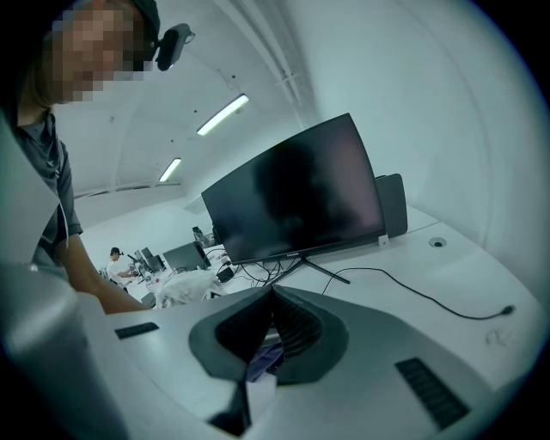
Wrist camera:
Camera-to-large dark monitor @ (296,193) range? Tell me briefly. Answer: The large dark monitor @ (296,193) sits 0.39 metres from the camera.
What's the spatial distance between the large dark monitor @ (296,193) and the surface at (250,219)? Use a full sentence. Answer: The direct distance between the large dark monitor @ (296,193) and the surface at (250,219) works out to 0.19 metres.
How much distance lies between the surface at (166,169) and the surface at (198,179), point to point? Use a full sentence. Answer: The distance of the surface at (166,169) from the surface at (198,179) is about 1.22 metres.
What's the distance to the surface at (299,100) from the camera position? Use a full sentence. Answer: The z-distance from the camera to the surface at (299,100) is 2.19 metres.
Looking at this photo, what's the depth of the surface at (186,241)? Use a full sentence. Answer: Looking through the camera, the surface at (186,241) is about 3.75 metres away.
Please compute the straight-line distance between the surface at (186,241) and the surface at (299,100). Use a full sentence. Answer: In the real scene, the surface at (186,241) and the surface at (299,100) are separated by 5.01 metres, point to point.
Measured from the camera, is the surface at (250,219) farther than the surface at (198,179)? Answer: no
